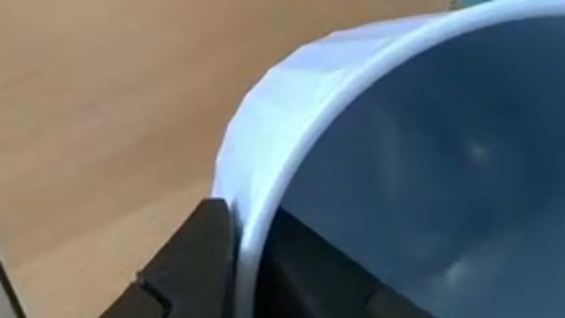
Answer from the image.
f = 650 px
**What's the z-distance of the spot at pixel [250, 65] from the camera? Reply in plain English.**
That's 25.1 cm.

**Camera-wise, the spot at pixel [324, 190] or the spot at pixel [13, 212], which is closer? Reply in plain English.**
The spot at pixel [324, 190] is nearer the lens.

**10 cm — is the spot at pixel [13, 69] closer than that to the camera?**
no

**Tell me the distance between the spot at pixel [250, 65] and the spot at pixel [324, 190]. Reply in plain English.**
My estimate is 10.8 cm.

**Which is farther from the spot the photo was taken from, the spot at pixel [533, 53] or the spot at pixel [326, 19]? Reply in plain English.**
It would be the spot at pixel [326, 19].

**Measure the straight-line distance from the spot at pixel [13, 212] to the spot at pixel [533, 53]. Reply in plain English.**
~17.5 cm

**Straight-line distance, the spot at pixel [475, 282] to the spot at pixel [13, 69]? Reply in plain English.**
roughly 15.4 cm

